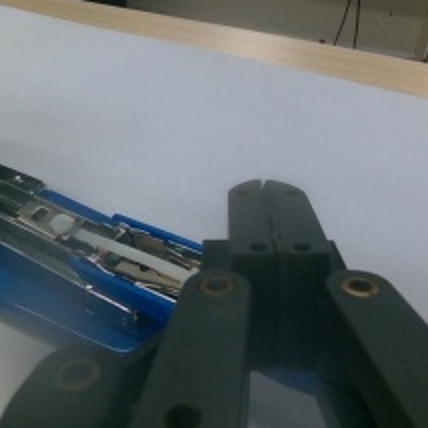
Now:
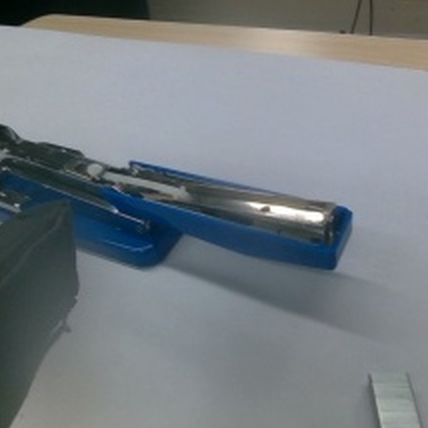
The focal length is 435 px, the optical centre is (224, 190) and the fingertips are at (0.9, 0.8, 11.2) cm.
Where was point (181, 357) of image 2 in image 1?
out of view
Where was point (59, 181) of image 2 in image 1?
[7, 231]
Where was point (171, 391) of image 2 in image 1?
out of view
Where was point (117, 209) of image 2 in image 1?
[90, 285]
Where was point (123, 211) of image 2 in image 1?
[98, 289]
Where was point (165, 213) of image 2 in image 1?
[165, 307]
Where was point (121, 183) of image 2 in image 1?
[99, 248]
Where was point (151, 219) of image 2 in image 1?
[139, 307]
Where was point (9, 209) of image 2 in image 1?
out of view
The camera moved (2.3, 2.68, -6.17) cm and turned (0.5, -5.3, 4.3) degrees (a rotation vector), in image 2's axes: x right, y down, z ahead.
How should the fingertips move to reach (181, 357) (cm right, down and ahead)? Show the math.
In image 1: out of view, so can't triangulate
Depth ≈ 16.9 cm
Right of the camera = (x - centre x) * depth / focal length = (181 - 224) * 16.9 / 435 = -1.7 cm
Down from the camera = (y - centre y) * depth / focal length = (357 - 190) * 16.9 / 435 = 6.5 cm
Offset = (right, down, depth) - fingertips = (-1.7, 6.5, 16.9) - (0.9, 0.8, 11.2) = (-2.6, 5.7, 5.7) cm
Would the fingertips close on that exact spot? no
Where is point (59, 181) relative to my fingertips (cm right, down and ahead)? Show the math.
In image 1: (7, 231)
Lens distortion: small
Without the rotation = (7, 231) rotated by (-0.5, 5.3, -4.3) degrees = (59, 247)
Disparity in y = 247 - 181 = 66 px
Pixels from centre = 247 - 190 = 57 px
Depth = (focal length * move down - pixels from centre * move ahead) / disparity = (435 * 2.68 - 57 * (-6.17)) / 66 = (1165.8 - (-351.69)) / 66 = 1517.49 / 66 = 23.0 cm
Right of the camera = (x - centre x) * depth / focal length = (59 - 224) * 23.0 / 435 = -8.7 cm
Down from the camera = (y - centre y) * depth / focal length = (181 - 190) * 23.0 / 435 = -0.5 cm
Offset = (right, down, depth) - fingertips = (-8.7, -0.5, 23.0) - (0.9, 0.8, 11.2) = (-9.6, -1.3, 11.8) cm
Would the fingertips close on that exact spot? no
